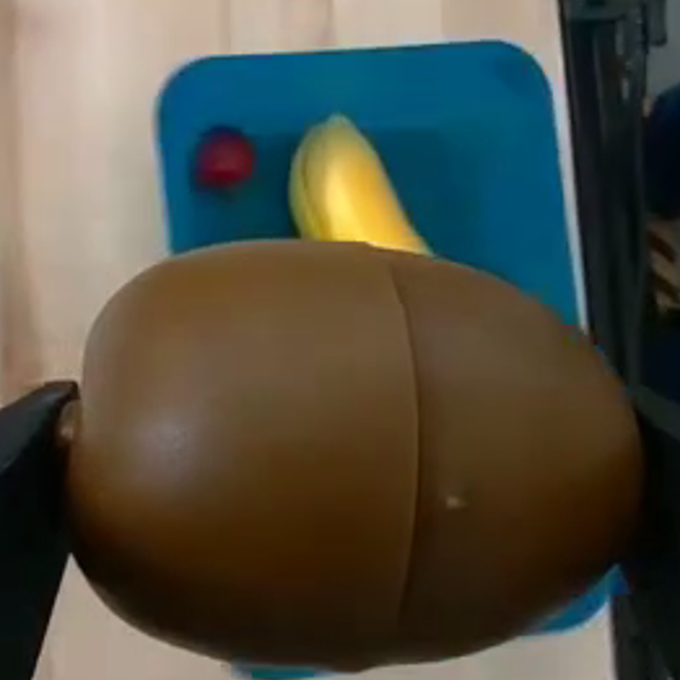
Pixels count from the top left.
Is it the banana at 343,203 or the brown ball at 356,463 that's closer to the camera? Tell me briefly.
The brown ball is closest.
How wide is the brown ball at 356,463, so I know how far to open the claw? Tell me briefly.
It's about 0.060 metres across.
